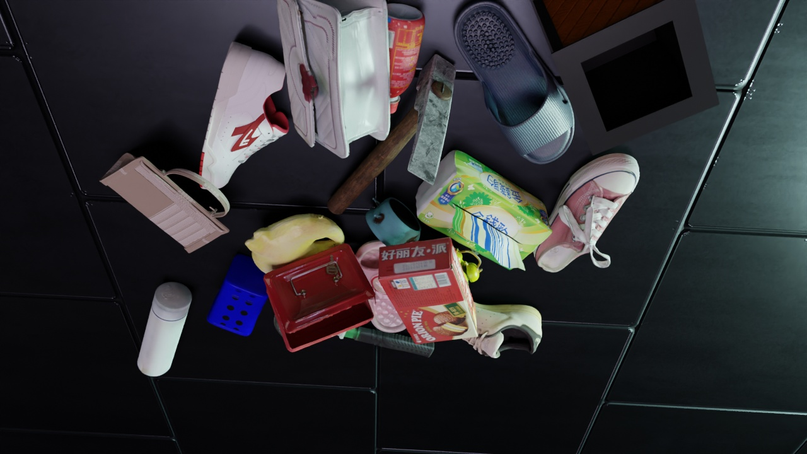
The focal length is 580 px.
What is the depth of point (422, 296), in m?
0.903
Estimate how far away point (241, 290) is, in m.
0.995
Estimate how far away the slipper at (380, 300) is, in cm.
103.2
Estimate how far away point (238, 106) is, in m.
0.780
